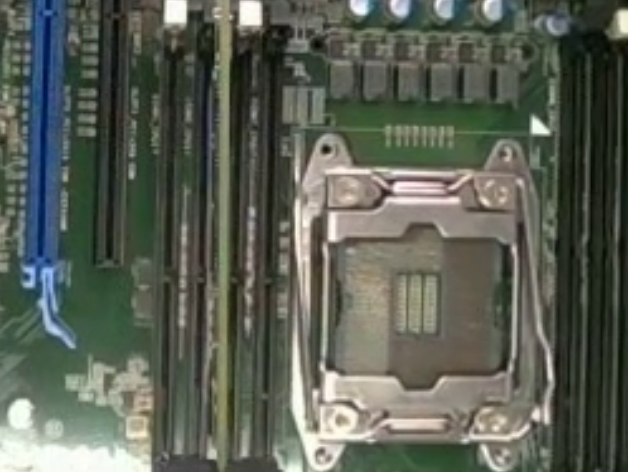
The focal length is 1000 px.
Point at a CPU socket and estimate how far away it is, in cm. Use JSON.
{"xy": [417, 301], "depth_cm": 30.8}
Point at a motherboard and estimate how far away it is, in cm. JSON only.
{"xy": [104, 155], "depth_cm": 30.2}
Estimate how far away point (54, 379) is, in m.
0.306
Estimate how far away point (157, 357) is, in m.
0.305
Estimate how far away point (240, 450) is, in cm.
30.5
